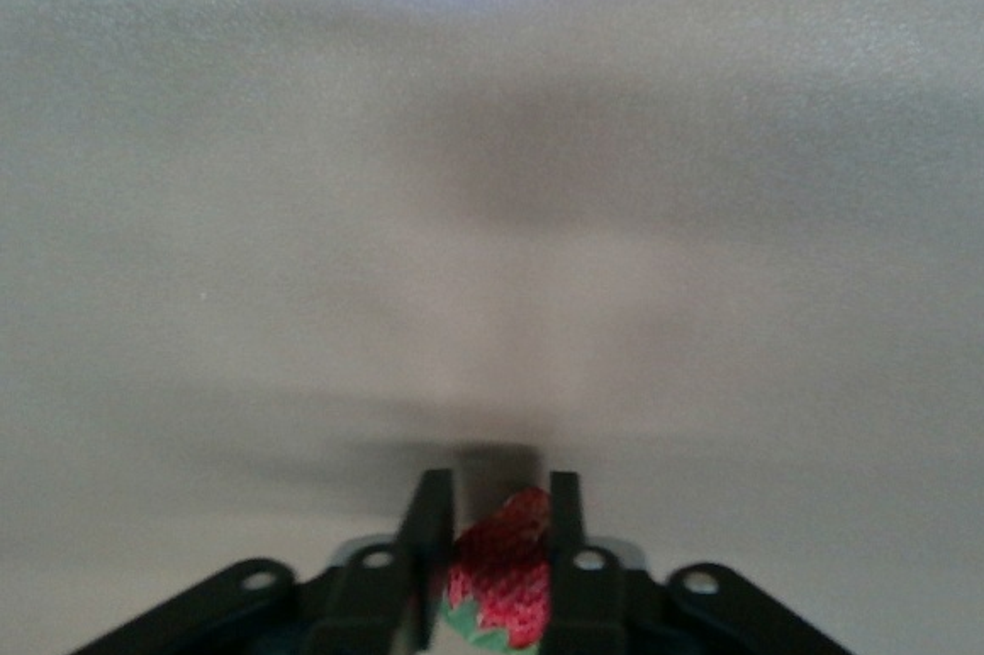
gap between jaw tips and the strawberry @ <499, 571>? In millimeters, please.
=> 23 millimeters
